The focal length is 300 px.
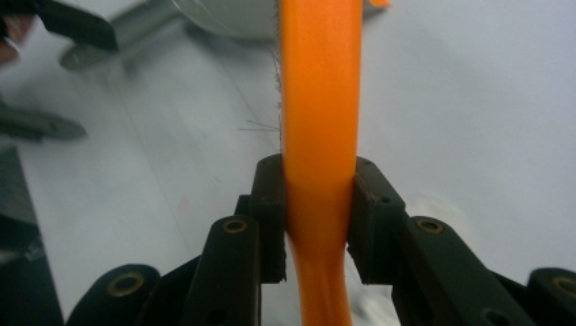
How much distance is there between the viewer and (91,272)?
224mm

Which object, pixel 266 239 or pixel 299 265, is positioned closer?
pixel 266 239

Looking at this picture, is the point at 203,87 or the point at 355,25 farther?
the point at 203,87

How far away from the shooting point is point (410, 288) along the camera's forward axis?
6.9 centimetres

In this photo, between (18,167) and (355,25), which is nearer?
(355,25)

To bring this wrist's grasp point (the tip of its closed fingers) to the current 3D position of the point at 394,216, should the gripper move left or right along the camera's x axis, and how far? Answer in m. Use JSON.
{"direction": "right", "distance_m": 0.019}

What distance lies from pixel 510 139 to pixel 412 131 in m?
0.061

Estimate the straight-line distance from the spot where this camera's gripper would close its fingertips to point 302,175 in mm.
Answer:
25

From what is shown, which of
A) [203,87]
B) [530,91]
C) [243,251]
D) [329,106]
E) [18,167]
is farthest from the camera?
[18,167]

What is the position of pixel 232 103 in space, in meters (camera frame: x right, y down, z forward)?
(-0.044, -0.048, 0.241)

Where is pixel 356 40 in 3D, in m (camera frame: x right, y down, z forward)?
(0.019, -0.034, 0.081)

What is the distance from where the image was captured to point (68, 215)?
0.790 ft

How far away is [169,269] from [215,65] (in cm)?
16.7

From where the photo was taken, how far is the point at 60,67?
282 mm

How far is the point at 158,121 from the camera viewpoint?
25.0cm

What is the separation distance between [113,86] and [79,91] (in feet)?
0.114

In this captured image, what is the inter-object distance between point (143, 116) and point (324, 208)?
8.68 inches

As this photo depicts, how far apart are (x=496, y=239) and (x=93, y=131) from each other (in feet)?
1.047

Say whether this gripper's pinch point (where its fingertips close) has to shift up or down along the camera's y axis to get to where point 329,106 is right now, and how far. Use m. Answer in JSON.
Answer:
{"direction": "up", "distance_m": 0.022}

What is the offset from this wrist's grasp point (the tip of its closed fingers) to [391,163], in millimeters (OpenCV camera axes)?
(64, -6, 92)

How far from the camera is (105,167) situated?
9.75 inches

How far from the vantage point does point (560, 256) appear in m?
0.172

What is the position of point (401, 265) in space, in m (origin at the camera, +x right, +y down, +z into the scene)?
(0.029, 0.026, 0.075)

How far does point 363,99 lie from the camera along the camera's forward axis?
221 mm

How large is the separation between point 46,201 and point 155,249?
0.367 ft

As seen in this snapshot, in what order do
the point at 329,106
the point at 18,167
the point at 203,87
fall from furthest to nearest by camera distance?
the point at 18,167
the point at 203,87
the point at 329,106

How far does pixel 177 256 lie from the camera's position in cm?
21.6
